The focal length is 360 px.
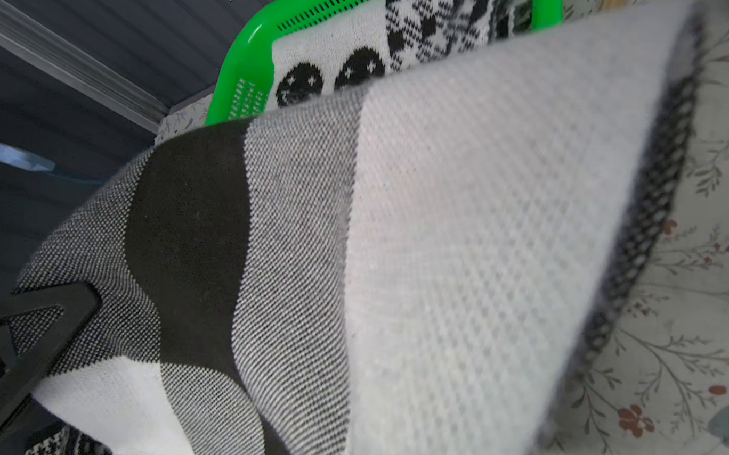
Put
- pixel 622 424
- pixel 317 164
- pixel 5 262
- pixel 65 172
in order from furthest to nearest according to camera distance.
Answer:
pixel 65 172
pixel 5 262
pixel 622 424
pixel 317 164

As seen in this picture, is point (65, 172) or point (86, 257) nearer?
point (86, 257)

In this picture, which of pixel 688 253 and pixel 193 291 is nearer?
pixel 193 291

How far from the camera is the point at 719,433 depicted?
0.186 meters

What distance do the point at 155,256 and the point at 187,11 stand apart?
0.515 m

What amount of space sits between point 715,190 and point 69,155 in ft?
2.825

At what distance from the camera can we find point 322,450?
10.5cm

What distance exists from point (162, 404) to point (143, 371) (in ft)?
0.073

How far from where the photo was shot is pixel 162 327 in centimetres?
20.6

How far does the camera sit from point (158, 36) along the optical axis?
25.16 inches

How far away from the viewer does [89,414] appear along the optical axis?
0.235 meters

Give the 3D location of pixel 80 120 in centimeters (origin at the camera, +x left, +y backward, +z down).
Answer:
(48.2, -68.9, -16.8)

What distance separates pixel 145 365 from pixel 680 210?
36.7 cm

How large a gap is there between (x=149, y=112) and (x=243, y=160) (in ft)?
2.396

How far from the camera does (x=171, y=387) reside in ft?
0.706

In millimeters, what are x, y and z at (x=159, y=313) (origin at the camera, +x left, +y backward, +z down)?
(111, -206, 45)

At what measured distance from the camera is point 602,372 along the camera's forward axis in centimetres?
23.0

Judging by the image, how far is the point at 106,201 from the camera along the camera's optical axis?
0.229 metres

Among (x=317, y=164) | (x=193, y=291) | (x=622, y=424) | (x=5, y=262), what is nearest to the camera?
(x=317, y=164)

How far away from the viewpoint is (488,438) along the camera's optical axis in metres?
0.055

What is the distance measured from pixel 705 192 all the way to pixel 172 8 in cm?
68.8

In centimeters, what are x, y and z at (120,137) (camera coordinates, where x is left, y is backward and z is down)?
(44.8, -73.6, -15.3)

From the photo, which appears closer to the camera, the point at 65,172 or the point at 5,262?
the point at 5,262
